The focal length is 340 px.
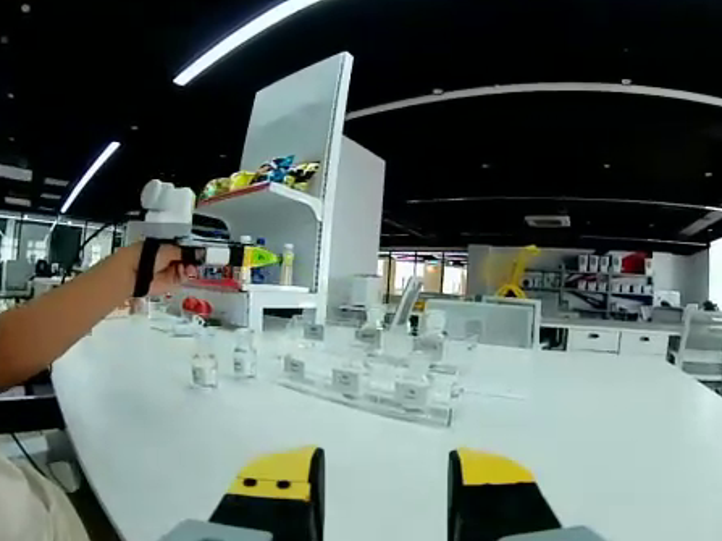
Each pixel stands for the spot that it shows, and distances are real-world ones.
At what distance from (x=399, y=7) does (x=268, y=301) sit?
2.229 metres

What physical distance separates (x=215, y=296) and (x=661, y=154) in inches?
172.10

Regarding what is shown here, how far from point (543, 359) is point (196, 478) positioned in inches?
38.93

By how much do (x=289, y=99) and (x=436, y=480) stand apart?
1.832m

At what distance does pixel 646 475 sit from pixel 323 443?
0.384m

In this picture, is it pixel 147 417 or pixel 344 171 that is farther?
pixel 344 171

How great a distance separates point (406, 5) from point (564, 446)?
265.6 cm

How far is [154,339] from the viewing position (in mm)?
830

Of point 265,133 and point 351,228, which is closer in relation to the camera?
point 265,133

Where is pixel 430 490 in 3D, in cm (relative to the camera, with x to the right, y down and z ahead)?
(6.2, 20.6, 26.9)

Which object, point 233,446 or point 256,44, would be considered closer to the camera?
point 233,446

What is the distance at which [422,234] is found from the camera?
17.723ft

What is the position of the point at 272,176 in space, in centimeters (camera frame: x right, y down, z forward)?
(-34.8, -36.4, 126.6)

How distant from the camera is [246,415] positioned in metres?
0.423

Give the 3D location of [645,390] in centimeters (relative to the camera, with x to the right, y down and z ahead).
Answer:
(61.2, 25.5, 51.7)

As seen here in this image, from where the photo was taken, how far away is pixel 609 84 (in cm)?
192.8

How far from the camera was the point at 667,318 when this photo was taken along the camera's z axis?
2.839 metres

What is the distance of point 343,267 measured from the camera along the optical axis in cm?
347.6

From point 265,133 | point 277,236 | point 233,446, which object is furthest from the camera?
point 265,133

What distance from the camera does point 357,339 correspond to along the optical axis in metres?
0.568

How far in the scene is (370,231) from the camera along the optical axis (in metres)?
3.881

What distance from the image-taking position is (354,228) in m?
3.647

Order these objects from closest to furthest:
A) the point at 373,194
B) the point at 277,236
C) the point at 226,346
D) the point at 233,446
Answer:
1. the point at 233,446
2. the point at 226,346
3. the point at 277,236
4. the point at 373,194
